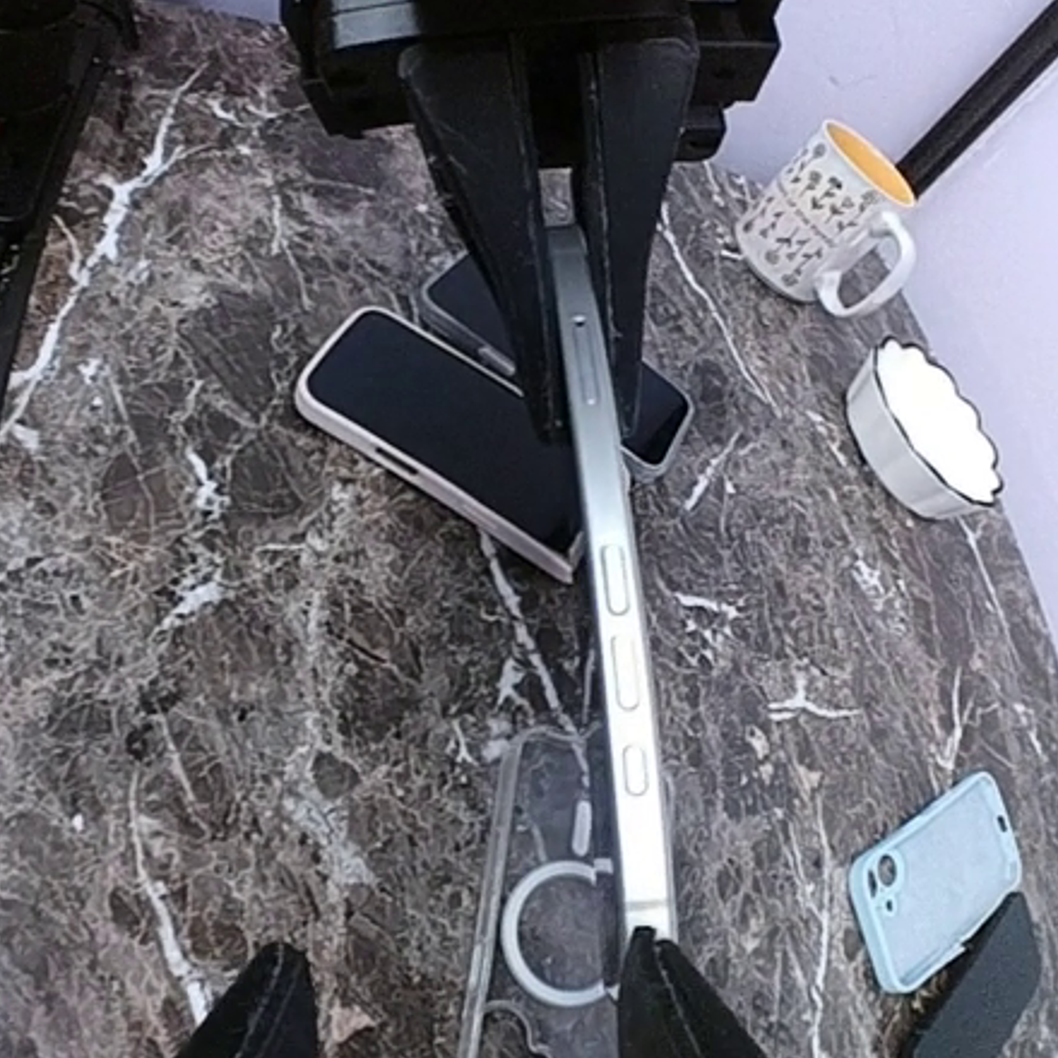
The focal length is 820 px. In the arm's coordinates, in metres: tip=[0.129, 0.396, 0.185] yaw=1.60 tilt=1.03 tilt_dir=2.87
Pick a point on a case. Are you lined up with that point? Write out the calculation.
Case: at (549, 958)
Where the gripper would land, going straight down: (231, 975)
Offset right in the picture ≈ 0.114 m
Offset up in the picture ≈ 0.010 m
Picture right, in the arm's axes = (cos(yaw), sin(yaw)) = (cos(1.60), sin(1.60)) = (-0.029, 1.000)
Picture up, in the arm's axes = (-sin(yaw), cos(yaw)) = (-1.000, -0.029)
Move = offset right × picture right + offset up × picture up = 0.114 × (-0.029, 1.000) + 0.010 × (-1.000, -0.029) = (-0.013, 0.114) m
Target = tip + move = (0.129, 0.396) + (-0.013, 0.114) = (0.116, 0.510) m
Length of the move = √((-0.013)² + 0.114²) = 0.115 m
Lined up (within 0.02 m)? 0.115 ≥ 0.02, so no
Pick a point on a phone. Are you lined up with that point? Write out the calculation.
Phone: at (614, 585)
Where the gripper would land, going straight down: (231, 975)
Offset right in the picture ≈ 0.019 m
Offset up in the picture ≈ 0.053 m
Picture right, in the arm's axes = (cos(yaw), sin(yaw)) = (cos(1.60), sin(1.60)) = (-0.029, 1.000)
Picture up, in the arm's axes = (-sin(yaw), cos(yaw)) = (-1.000, -0.029)
Move = offset right × picture right + offset up × picture up = 0.019 × (-0.029, 1.000) + 0.053 × (-1.000, -0.029) = (-0.054, 0.017) m
Target = tip + move = (0.129, 0.396) + (-0.054, 0.017) = (0.075, 0.413) m
Length of the move = √((-0.054)² + 0.017²) = 0.057 m
Lined up (within 0.02 m)? 0.057 ≥ 0.02, so no
